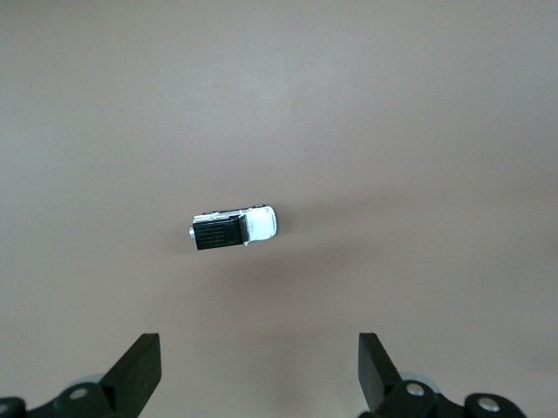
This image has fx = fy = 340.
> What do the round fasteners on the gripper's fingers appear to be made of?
Metal.
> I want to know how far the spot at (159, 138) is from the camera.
20 inches
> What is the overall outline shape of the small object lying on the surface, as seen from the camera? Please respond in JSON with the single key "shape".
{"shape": "rectangular"}
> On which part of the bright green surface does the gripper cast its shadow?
The surface is greyish beige, not green.
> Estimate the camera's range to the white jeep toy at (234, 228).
20 inches
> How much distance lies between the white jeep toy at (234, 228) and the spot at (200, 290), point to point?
6 inches
